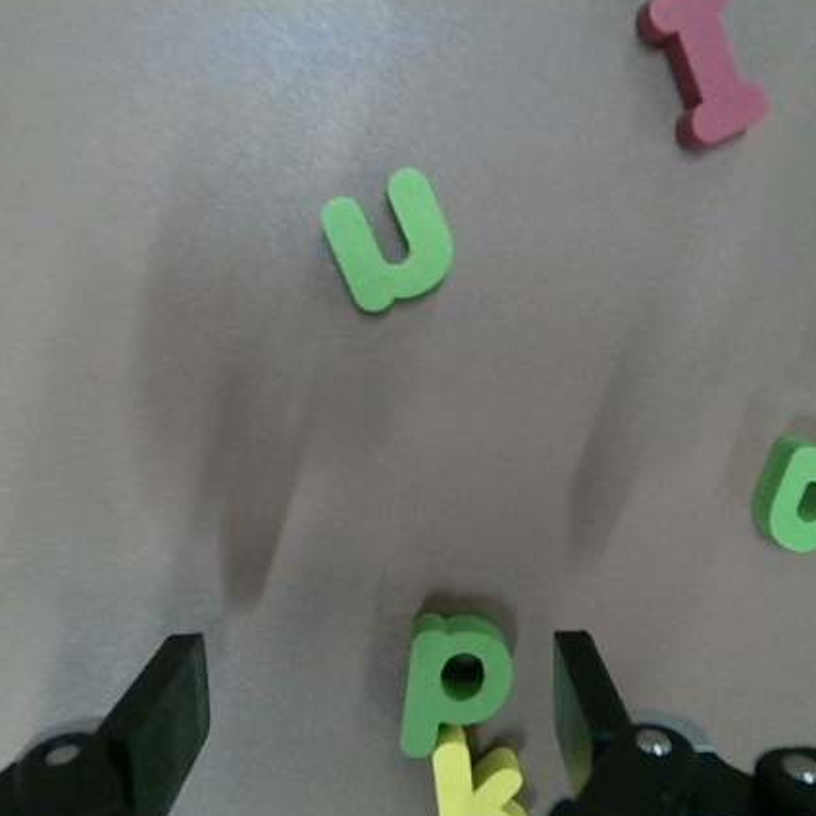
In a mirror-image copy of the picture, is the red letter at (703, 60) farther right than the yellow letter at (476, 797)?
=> no
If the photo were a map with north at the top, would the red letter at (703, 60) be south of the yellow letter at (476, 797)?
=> no
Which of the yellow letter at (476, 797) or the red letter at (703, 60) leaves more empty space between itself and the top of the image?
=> the yellow letter
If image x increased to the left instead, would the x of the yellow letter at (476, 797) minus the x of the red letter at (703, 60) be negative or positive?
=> positive
